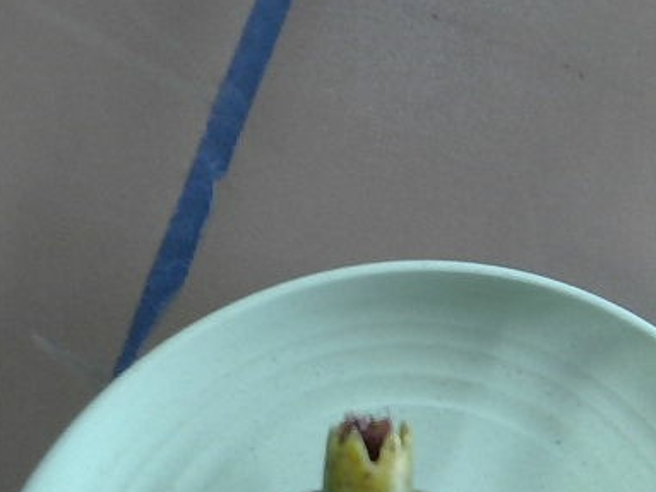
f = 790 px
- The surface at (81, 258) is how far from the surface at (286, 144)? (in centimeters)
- 6.7 centimeters
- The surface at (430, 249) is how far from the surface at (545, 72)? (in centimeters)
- 6.3 centimeters
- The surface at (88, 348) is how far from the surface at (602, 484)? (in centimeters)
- 14.9 centimeters
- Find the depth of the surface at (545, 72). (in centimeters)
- 24.0 centimeters
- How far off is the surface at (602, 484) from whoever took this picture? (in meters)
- 0.225 meters
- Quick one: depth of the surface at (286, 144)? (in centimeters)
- 22.9 centimeters
